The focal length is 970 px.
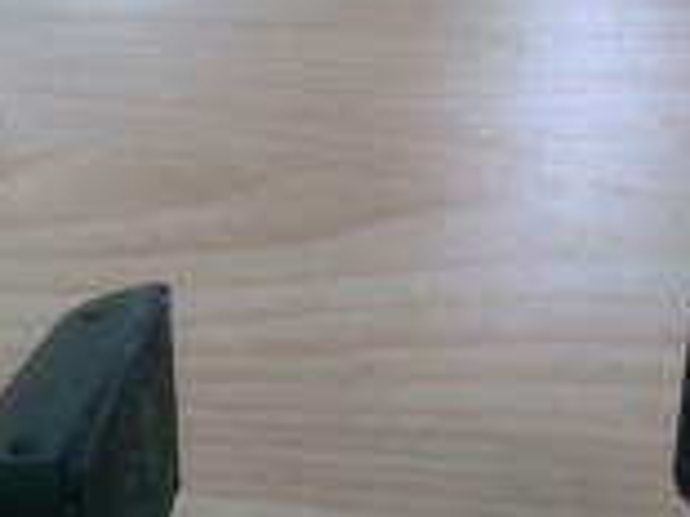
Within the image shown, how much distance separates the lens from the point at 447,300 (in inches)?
7.40

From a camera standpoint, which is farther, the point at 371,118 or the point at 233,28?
the point at 233,28

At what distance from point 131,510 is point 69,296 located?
0.385ft

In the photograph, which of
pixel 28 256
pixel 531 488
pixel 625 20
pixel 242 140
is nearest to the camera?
pixel 531 488

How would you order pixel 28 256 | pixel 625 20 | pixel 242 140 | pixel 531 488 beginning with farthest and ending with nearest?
pixel 625 20, pixel 242 140, pixel 28 256, pixel 531 488

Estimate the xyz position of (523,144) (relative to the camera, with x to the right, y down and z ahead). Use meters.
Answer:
(0.041, -0.026, 0.225)

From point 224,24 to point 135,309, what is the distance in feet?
0.630

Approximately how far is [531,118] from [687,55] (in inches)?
2.02

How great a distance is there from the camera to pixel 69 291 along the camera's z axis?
7.63 inches

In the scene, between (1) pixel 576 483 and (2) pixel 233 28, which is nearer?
(1) pixel 576 483

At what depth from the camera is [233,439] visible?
0.165 meters

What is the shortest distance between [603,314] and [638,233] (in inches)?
1.02

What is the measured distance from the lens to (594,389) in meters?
0.170

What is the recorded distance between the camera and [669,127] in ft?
0.750

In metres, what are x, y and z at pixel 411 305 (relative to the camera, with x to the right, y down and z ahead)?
(0.013, 0.009, 0.188)

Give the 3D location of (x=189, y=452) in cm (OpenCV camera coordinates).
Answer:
(-2.7, 3.3, 16.4)

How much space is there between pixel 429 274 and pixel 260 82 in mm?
83

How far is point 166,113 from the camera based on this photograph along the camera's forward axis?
0.786 feet

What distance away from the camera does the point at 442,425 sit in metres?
0.165

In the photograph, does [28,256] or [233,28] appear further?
[233,28]

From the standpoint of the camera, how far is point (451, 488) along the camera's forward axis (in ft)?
0.512

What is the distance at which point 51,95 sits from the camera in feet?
0.814

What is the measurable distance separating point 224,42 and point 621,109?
0.105 metres
